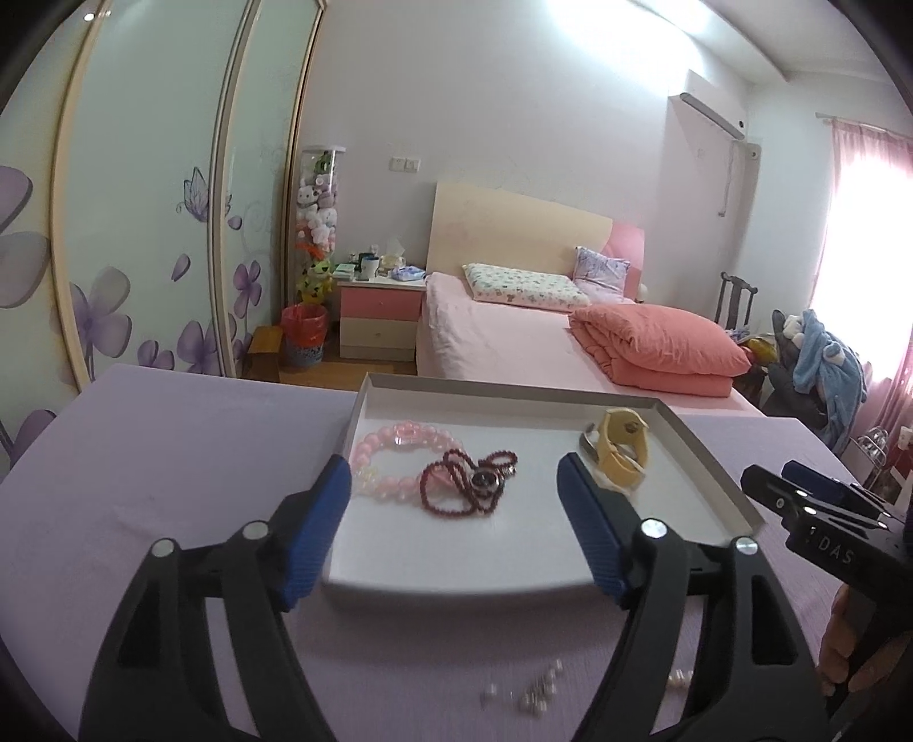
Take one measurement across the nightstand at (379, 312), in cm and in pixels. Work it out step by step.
Real size ≈ 46.3 cm
Edge pixels: (377, 360), (381, 277)
Size in the image = √((381 - 377)² + (360 - 277)²) = 83 px
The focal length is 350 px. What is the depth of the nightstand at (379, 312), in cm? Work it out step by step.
Distance = focal length × real size / size in the image = 350 × 46.3 / 83 = 195.2 cm
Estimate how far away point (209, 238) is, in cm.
103.4
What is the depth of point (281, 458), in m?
0.244
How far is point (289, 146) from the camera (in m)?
1.560
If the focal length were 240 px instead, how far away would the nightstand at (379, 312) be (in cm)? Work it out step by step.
Distance = focal length × real size / size in the image = 240 × 46.3 / 83 = 133.9 cm
